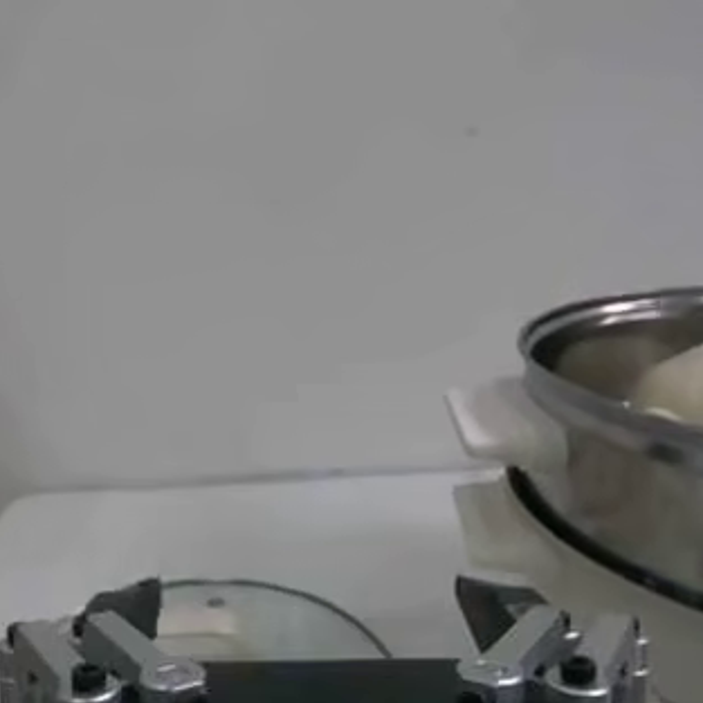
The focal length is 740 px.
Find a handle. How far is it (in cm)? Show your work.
Location: (506, 430)
Edge pixels: (460, 441), (552, 418)
Apparent span = √((552 - 460)² + (441 - 418)²) = 95 px
Actual span ≈ 4.3 cm
Depth = focal length · actual span / apparent span = 740 · 4.3 / 95 = 33.5 cm
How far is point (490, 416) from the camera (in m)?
0.356
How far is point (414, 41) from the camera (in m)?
0.629
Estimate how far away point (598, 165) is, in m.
0.660
